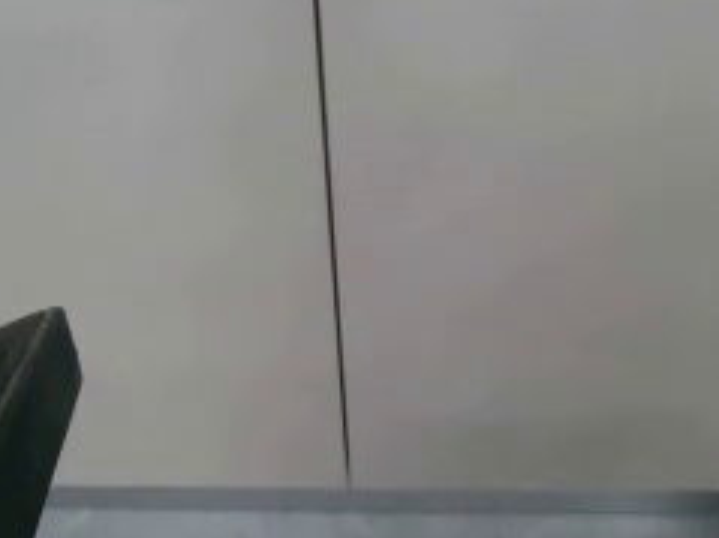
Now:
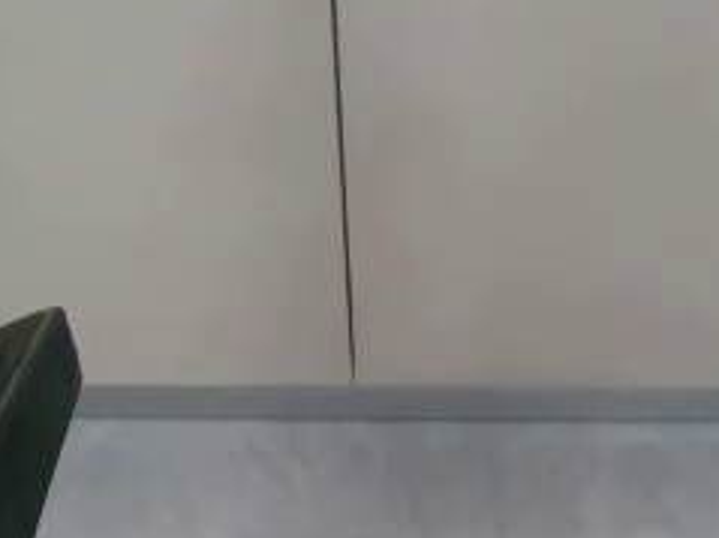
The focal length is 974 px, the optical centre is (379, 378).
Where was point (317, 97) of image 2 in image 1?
[307, 206]
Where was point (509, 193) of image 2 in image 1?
[524, 304]
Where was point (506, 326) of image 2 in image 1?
[518, 433]
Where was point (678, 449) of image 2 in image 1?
out of view
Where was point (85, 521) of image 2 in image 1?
out of view
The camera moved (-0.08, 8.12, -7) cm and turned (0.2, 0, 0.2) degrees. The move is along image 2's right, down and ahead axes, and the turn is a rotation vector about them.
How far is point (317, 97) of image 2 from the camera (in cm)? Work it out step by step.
Same point in image 1: (307, 206)
Lens distortion: small
Corrected for the turn = (307, 206) rotated by (-0.2, 0, -0.2) degrees = (306, 210)
Disparity in y = 210 - 97 = 113 px
Pixels from centre = 210 - 378 = -168 px
Depth = (focal length · move down - pixels from centre · move ahead) / disparity = (974 · 8.12 - (-168) · (-7)) / 113 = (7908.88 - 1176) / 113 = 6732.88 / 113 = 59.6 cm
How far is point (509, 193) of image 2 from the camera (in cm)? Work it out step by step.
Same point in image 1: (524, 304)
Lens distortion: small
Corrected for the turn = (524, 304) rotated by (-0.2, 0, -0.2) degrees = (524, 307)
Disparity in y = 307 - 193 = 114 px
Pixels from centre = 307 - 378 = -71 px
Depth = (focal length · move down - pixels from centre · move ahead) / disparity = (974 · 8.12 - (-71) · (-7)) / 114 = (7908.88 - 497) / 114 = 7411.88 / 114 = 65.0 cm
